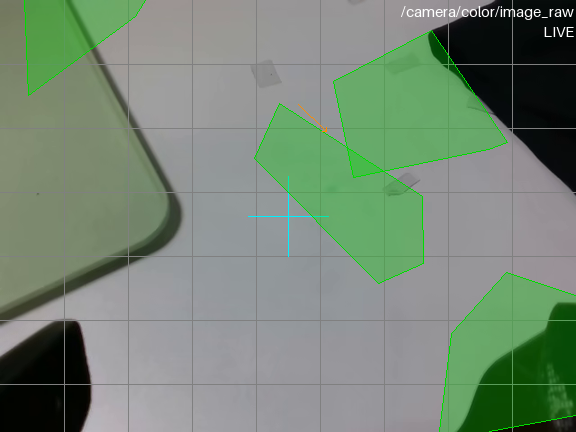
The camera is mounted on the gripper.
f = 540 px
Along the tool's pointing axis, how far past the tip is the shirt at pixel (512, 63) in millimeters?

Looks like 369 mm.

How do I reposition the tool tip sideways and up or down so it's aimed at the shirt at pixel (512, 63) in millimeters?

Jog 181 mm right and 16 mm up.

